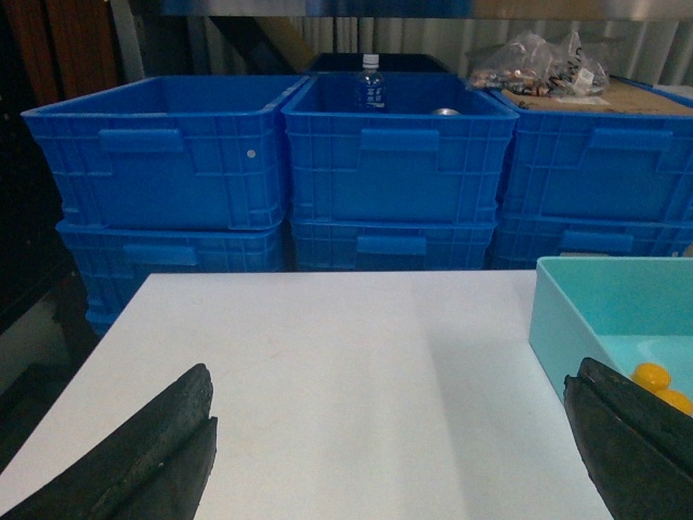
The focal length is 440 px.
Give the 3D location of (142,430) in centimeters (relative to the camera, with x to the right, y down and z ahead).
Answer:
(-3.8, 2.8, 7.6)

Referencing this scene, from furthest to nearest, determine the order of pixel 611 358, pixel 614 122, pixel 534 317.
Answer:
pixel 614 122
pixel 534 317
pixel 611 358

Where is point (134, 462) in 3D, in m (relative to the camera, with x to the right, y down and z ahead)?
(-0.036, 0.031, 0.071)

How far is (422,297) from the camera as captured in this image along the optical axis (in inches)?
22.55

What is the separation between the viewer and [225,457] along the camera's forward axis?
36.5cm

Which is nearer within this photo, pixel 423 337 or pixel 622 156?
pixel 423 337

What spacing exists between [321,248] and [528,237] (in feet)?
1.08

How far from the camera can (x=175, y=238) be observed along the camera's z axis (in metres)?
0.61

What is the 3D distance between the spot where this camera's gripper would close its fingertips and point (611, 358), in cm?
29.1

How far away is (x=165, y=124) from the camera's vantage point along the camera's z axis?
1.757 ft

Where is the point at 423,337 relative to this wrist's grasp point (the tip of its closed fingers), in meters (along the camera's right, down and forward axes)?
(0.068, 0.055, 0.404)

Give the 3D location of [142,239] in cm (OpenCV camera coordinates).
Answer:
(-30.3, -4.3, 61.6)

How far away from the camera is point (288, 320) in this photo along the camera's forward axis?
0.53 m

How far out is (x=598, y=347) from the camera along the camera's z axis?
1.119 feet

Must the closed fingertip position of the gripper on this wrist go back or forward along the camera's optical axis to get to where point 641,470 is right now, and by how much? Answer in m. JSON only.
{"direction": "back", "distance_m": 0.020}

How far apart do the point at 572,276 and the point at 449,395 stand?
7.25 inches

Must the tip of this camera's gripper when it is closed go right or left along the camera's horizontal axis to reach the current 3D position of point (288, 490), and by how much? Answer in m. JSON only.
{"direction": "left", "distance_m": 0.062}

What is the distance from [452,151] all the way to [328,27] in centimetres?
152.0

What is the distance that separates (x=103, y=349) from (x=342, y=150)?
0.38 meters

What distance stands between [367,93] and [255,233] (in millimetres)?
416

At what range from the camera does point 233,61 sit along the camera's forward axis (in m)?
1.37

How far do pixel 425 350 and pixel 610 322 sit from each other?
0.697 feet

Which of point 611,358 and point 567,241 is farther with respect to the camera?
point 567,241

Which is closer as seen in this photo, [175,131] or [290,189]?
[175,131]

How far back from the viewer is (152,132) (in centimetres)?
53.3

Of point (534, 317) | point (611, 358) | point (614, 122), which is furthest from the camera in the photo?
point (614, 122)

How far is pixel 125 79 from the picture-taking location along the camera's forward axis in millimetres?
870
